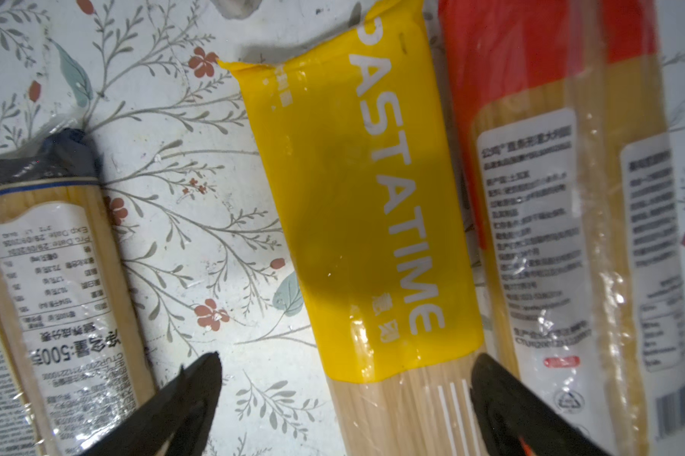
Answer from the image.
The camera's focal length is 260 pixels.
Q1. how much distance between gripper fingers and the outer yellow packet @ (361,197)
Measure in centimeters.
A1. About 6.3 cm.

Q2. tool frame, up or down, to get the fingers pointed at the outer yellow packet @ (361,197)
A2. Up.

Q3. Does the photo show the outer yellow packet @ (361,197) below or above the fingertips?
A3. Above.

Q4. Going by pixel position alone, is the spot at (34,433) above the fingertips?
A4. No.

